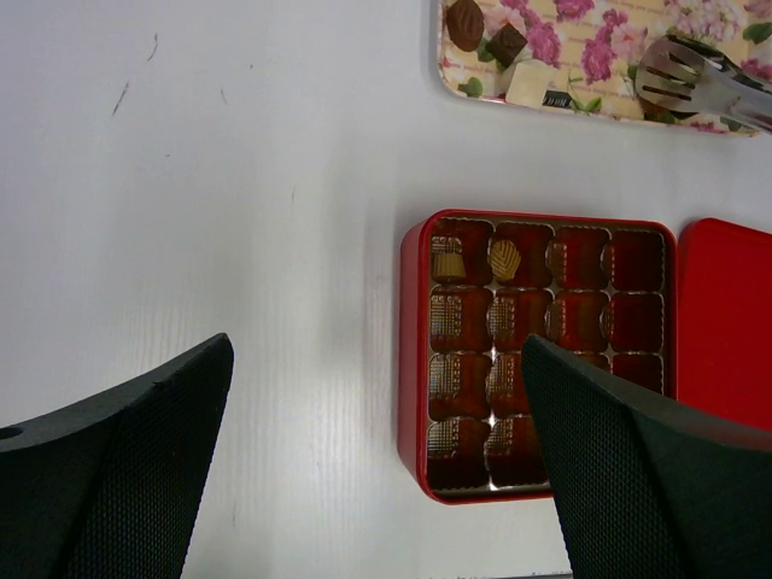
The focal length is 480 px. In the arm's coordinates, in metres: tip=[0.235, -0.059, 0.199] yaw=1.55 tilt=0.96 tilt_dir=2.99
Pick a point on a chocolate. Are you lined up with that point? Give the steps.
Chocolate: pixel (465, 21)
Where the gripper would land, going straight down: (327, 338)
Gap right in the image ≈ 0.094 m
Gap up in the image ≈ 0.231 m
Image right, in the arm's axes = (cos(yaw), sin(yaw)) = (cos(1.55), sin(1.55)) = (0.021, 1.000)
Image up, in the arm's axes = (-sin(yaw), cos(yaw)) = (-1.000, 0.021)
Move = gap right × image right + gap up × image up = 0.094 × (0.021, 1.000) + 0.231 × (-1.000, 0.021) = (-0.229, 0.099) m
Target = tip + move = (0.235, -0.059) + (-0.229, 0.099) = (0.006, 0.040) m
Distance to move = √((-0.229)² + 0.099²) = 0.249 m
Lined up (within 0.02 m)? 0.249 ≥ 0.02, so no
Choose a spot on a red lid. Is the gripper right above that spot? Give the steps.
Red lid: pixel (725, 290)
Where the gripper would land, going straight down: (327, 338)
Gap right in the image ≈ 0.329 m
Gap up in the image ≈ 0.040 m
Image right, in the arm's axes = (cos(yaw), sin(yaw)) = (cos(1.55), sin(1.55)) = (0.021, 1.000)
Image up, in the arm's axes = (-sin(yaw), cos(yaw)) = (-1.000, 0.021)
Move = gap right × image right + gap up × image up = 0.329 × (0.021, 1.000) + 0.040 × (-1.000, 0.021) = (-0.033, 0.330) m
Target = tip + move = (0.235, -0.059) + (-0.033, 0.330) = (0.202, 0.271) m
Distance to move = √((-0.033)² + 0.330²) = 0.332 m
Lined up (within 0.02 m)? 0.332 ≥ 0.02, so no
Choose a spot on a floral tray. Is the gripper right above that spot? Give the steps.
Floral tray: pixel (596, 41)
Where the gripper would land, going straight down: (327, 338)
Gap right in the image ≈ 0.208 m
Gap up in the image ≈ 0.235 m
Image right, in the arm's axes = (cos(yaw), sin(yaw)) = (cos(1.55), sin(1.55)) = (0.021, 1.000)
Image up, in the arm's axes = (-sin(yaw), cos(yaw)) = (-1.000, 0.021)
Move = gap right × image right + gap up × image up = 0.208 × (0.021, 1.000) + 0.235 × (-1.000, 0.021) = (-0.231, 0.213) m
Target = tip + move = (0.235, -0.059) + (-0.231, 0.213) = (0.004, 0.154) m
Distance to move = √((-0.231)² + 0.213²) = 0.314 m
Lined up (within 0.02 m)? 0.314 ≥ 0.02, so no
